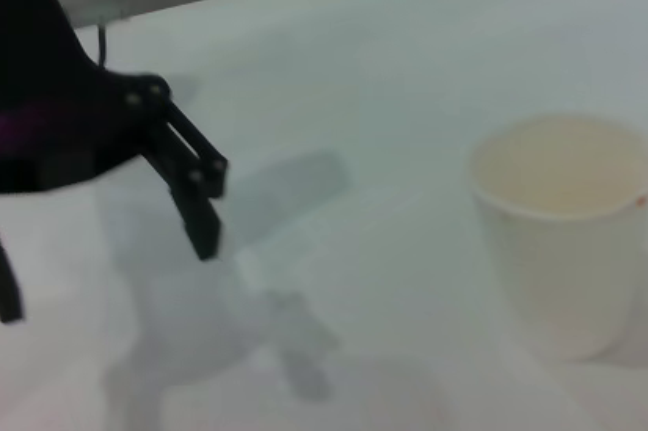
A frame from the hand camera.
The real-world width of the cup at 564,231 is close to 65 mm.
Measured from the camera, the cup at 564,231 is 355 mm away.
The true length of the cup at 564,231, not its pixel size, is 101 mm.
